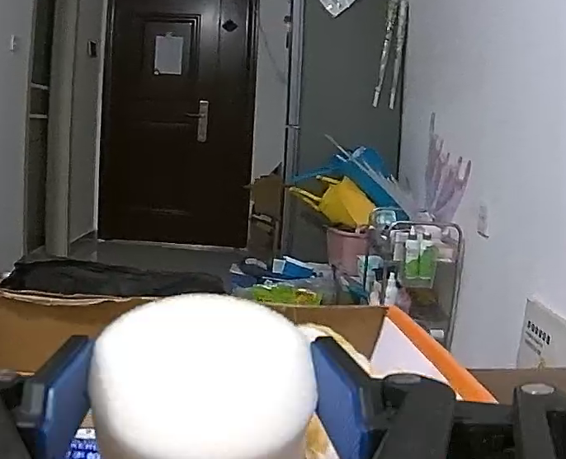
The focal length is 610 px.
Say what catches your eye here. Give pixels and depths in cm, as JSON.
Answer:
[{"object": "white foam puff", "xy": [202, 401], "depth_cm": 11.8}]

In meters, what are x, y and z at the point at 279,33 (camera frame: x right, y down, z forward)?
(-0.008, -1.461, 4.437)

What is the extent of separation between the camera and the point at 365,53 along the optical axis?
281.4 centimetres

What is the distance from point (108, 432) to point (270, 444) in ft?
0.11

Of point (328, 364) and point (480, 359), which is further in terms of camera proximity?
point (480, 359)

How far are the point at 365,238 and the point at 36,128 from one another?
2.25 metres

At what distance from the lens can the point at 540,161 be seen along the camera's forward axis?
53.83 inches

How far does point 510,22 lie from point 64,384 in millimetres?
1677

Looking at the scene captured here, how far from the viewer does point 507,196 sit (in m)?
1.57

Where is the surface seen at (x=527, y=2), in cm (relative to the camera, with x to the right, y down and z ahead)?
(64.3, -57.0, 141.4)

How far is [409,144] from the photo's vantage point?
267.1 centimetres

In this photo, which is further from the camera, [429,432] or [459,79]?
[459,79]

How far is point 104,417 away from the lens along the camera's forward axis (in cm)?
11.7

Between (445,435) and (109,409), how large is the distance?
0.223 feet

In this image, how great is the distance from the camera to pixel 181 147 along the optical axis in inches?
179.38

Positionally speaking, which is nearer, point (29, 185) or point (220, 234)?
point (29, 185)

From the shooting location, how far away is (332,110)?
2848 millimetres

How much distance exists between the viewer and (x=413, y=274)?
183.0 centimetres
